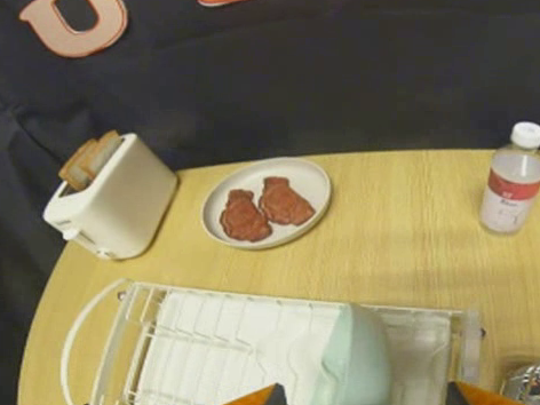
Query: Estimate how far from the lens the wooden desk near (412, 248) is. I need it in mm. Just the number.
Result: 426
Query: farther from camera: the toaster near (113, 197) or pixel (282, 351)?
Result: toaster near (113, 197)
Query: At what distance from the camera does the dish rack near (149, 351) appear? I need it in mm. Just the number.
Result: 454
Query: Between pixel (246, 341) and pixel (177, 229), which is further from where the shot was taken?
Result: pixel (177, 229)
